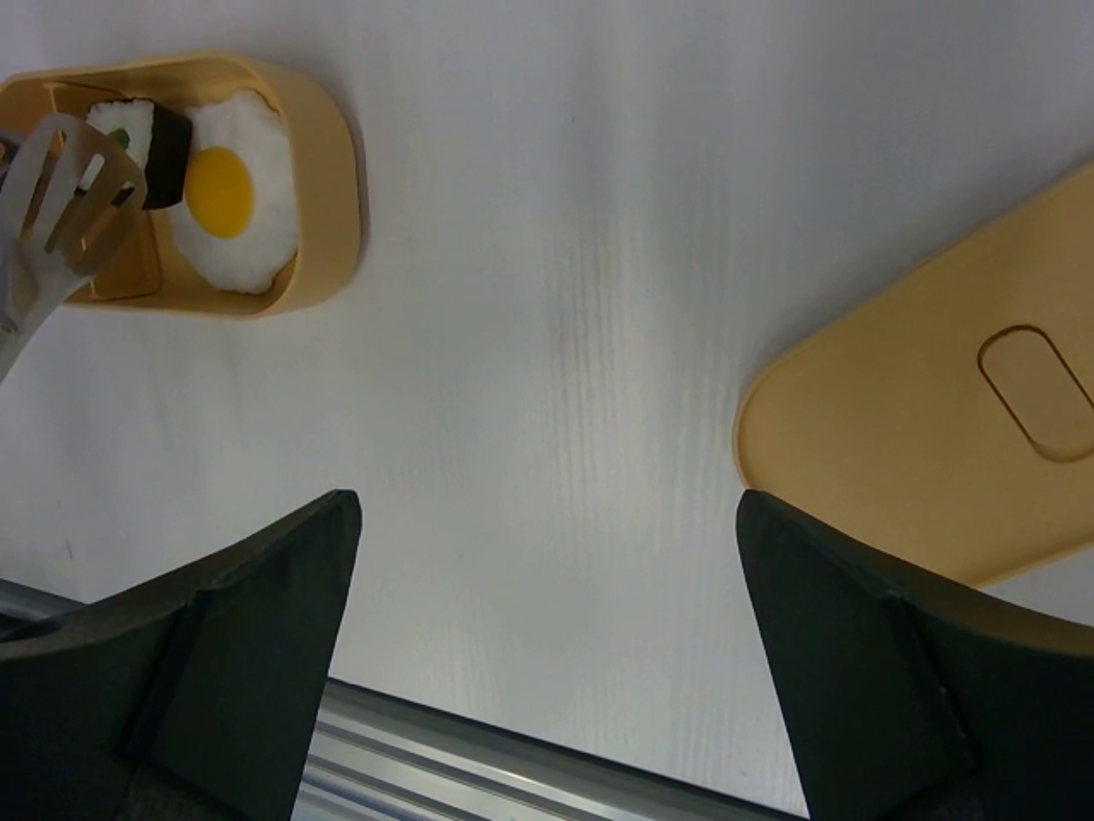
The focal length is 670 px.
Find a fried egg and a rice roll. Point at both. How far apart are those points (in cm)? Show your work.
Fried egg: at (233, 221), depth ≈ 30.3 cm
Rice roll: at (154, 135), depth ≈ 29.0 cm
Gap across the image ≈ 4.5 cm
Depth gap = 30.3 - 29.0 = 1.3 cm
Total distance = √(gap across the image² + depth gap²) = √(4.5² + 1.3²) = 4.7 cm
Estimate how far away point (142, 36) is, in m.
0.310
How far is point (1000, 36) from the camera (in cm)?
18.8
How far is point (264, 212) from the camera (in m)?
0.296
